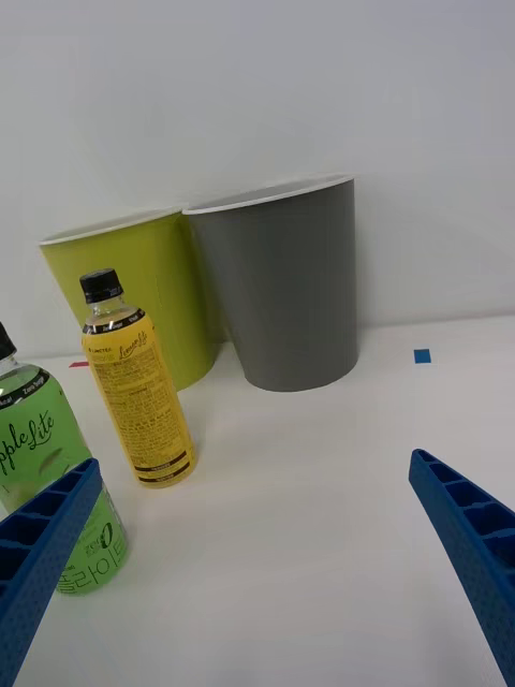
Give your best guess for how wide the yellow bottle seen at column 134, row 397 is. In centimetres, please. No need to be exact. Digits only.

6

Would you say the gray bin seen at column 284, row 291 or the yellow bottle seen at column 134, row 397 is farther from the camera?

gray bin

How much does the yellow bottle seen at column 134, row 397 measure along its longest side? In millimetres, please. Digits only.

206

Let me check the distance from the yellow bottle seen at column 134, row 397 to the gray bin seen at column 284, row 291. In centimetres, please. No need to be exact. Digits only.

19

